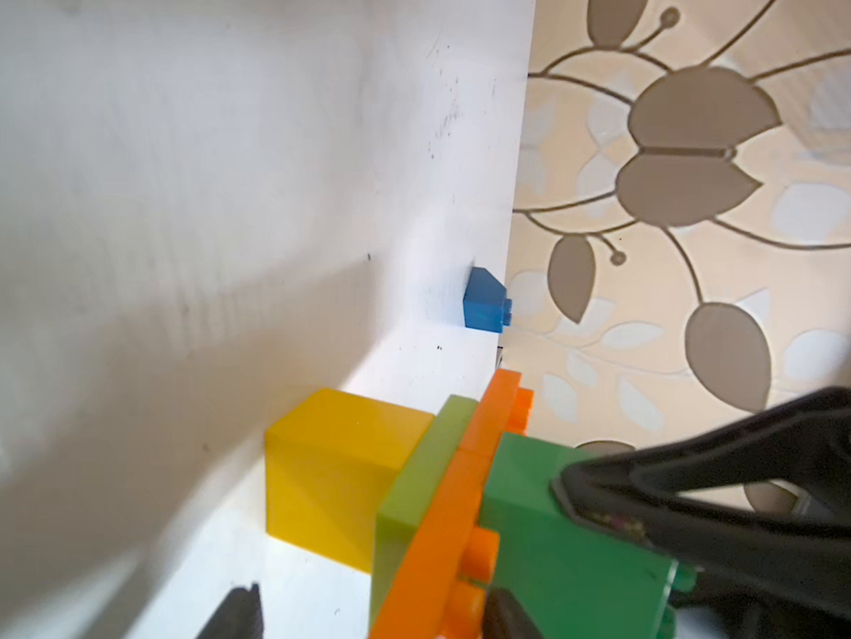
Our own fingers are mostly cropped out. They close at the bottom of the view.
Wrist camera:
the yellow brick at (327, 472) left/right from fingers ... Left 1.2 centimeters
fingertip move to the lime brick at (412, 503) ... Right 0.8 centimeters; up 1.4 centimeters; forward 1.4 centimeters
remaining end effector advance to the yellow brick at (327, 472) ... 3.2 centimeters
